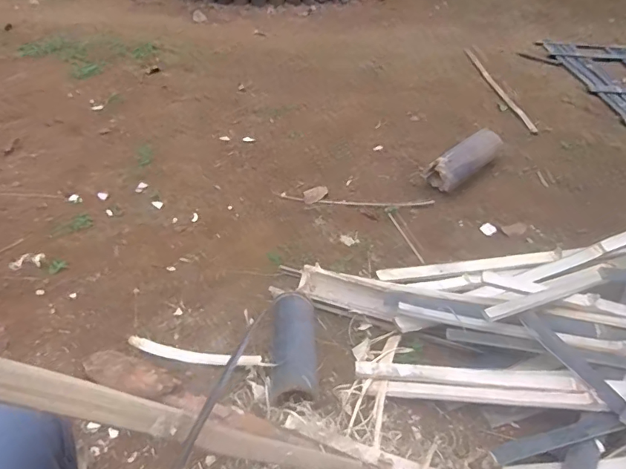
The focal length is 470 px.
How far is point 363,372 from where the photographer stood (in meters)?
0.911

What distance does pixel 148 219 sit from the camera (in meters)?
1.245

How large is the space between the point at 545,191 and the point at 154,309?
4.042 feet

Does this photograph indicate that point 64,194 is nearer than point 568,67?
Yes

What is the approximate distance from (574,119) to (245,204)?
1437mm

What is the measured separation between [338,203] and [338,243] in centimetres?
17.1

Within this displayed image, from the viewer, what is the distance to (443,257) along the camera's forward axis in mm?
1254

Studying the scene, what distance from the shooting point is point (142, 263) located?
1.130 meters

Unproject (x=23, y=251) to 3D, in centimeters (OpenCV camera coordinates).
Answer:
(-68.4, 4.1, 110.8)

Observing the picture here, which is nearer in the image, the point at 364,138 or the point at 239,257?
the point at 239,257

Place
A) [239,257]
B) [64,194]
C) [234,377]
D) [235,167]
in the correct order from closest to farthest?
[234,377] → [239,257] → [64,194] → [235,167]

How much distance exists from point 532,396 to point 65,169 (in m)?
1.339

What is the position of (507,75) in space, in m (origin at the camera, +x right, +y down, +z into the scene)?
(0.932, -0.763, 2.244)

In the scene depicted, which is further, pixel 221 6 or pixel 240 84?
pixel 221 6

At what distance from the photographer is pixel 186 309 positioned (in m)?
1.034

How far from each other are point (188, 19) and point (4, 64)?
933 mm

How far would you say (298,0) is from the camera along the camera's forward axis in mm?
2650

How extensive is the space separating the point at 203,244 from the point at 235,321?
27.8cm

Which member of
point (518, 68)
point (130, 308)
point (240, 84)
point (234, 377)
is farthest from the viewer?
point (518, 68)

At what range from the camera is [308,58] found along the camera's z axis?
214.7 centimetres

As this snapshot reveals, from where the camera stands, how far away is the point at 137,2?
2451 mm

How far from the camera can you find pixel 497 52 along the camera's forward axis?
2432mm

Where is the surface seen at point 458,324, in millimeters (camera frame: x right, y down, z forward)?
(304, 188, 979)
